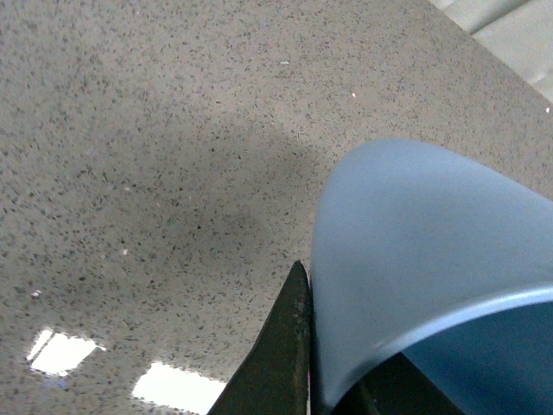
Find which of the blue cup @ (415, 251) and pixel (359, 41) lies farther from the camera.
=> pixel (359, 41)
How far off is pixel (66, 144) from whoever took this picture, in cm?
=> 19.7 cm
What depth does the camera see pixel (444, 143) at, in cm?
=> 32.5 cm
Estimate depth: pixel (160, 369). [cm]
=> 20.1 cm
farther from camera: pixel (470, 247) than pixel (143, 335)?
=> no
